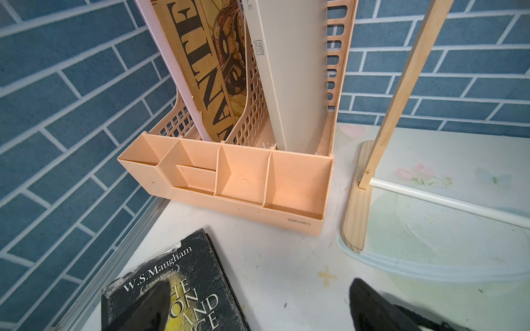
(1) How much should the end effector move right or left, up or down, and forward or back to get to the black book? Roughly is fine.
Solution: left 7 centimetres, then down 15 centimetres, then forward 7 centimetres
